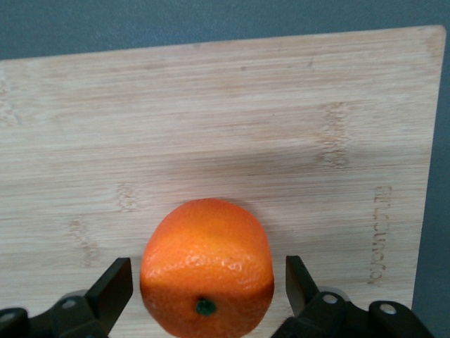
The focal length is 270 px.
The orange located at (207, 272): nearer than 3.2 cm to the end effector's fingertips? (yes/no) no
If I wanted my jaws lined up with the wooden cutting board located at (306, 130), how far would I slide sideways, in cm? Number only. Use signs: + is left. -5
